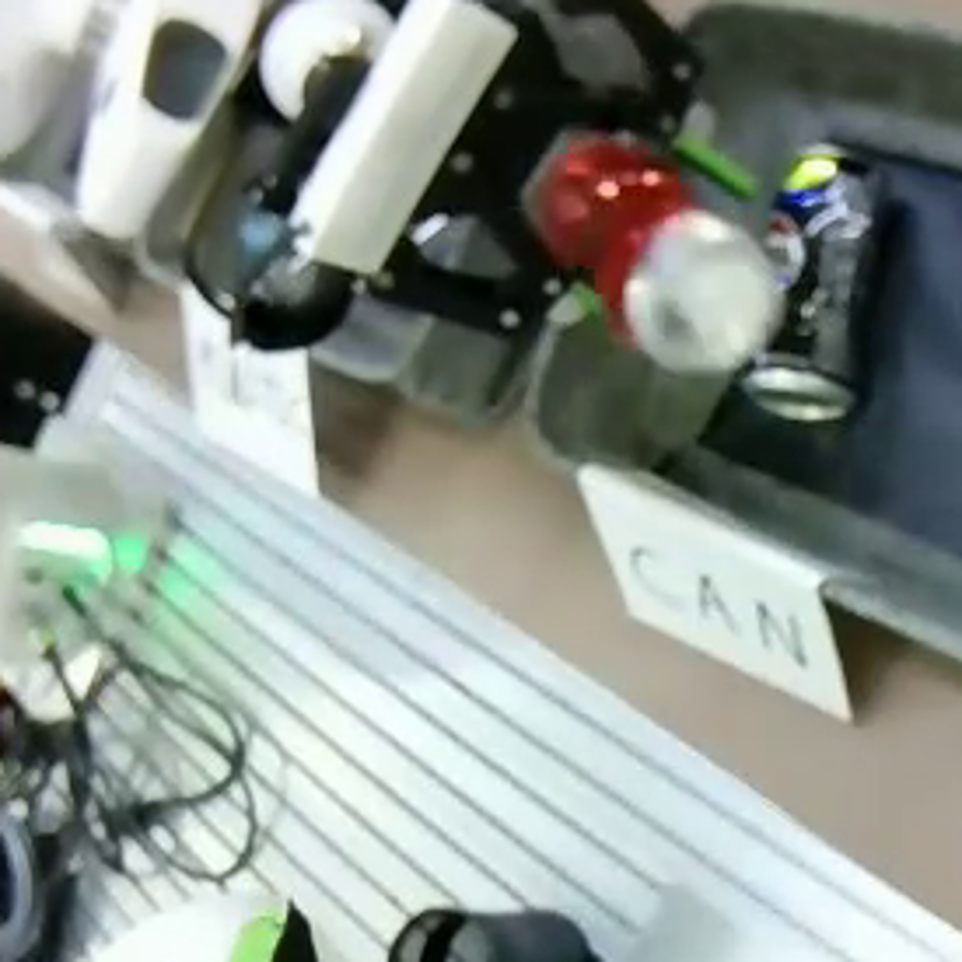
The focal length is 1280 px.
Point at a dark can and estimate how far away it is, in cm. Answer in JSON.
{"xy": [820, 236], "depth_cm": 53.7}
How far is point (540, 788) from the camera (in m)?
0.79
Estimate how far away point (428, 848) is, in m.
0.83
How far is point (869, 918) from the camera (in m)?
0.65
